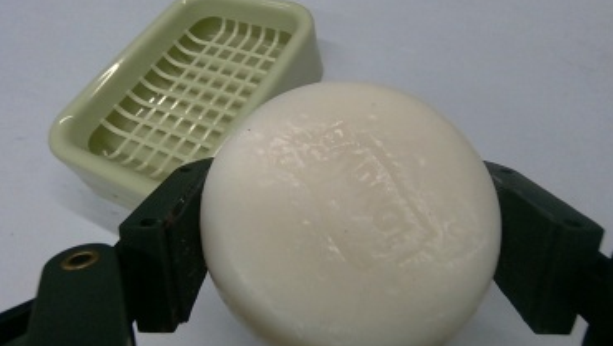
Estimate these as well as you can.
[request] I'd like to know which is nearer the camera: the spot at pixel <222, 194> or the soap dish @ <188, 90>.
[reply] The spot at pixel <222, 194>
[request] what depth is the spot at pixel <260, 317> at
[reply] Around 2.7 in
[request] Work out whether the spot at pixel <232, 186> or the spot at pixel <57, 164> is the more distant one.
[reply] The spot at pixel <57, 164>
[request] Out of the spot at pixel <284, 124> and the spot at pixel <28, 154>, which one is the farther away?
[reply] The spot at pixel <28, 154>
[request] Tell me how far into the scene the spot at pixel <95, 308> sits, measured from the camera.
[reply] Around 2.2 in
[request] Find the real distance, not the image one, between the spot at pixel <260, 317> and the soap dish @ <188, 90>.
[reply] Around 5.6 in
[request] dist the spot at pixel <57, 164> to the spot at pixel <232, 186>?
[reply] Around 6.3 in
